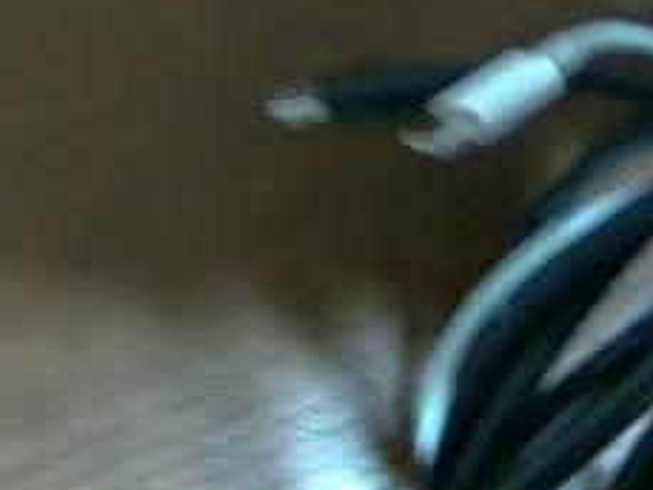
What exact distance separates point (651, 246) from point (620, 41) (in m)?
0.036

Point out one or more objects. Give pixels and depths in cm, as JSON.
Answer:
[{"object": "white plug", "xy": [474, 98], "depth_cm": 14.8}]

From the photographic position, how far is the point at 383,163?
0.155 m

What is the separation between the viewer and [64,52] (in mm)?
153

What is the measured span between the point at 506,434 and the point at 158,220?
0.066 m

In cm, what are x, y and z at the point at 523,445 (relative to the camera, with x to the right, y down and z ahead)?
(2.9, 3.0, 13.6)

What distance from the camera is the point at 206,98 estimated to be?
154 mm

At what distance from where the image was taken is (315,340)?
157mm

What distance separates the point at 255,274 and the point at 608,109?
66 millimetres

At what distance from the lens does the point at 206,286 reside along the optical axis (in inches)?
6.14

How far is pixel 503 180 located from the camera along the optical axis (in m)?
0.155

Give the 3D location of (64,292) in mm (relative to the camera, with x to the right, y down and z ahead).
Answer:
(-43, 8, 156)

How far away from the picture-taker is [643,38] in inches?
5.96

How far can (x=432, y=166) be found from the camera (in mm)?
155
